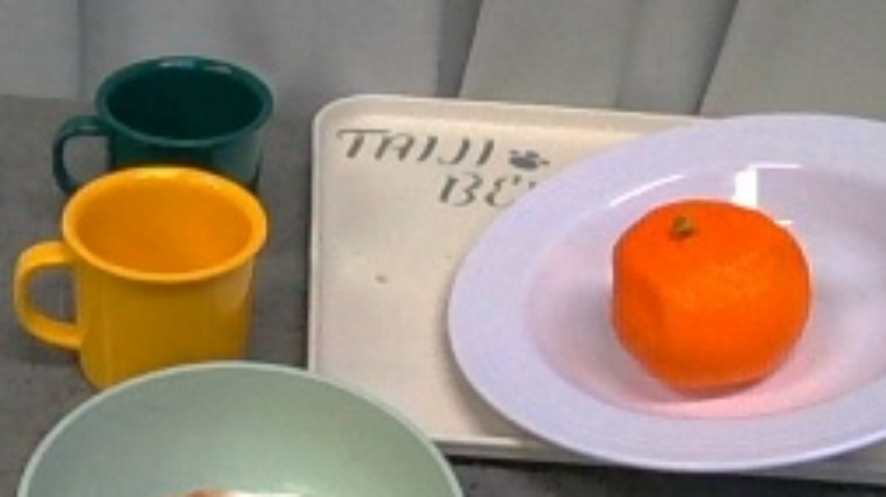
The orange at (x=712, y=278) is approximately 7.2 cm in width.
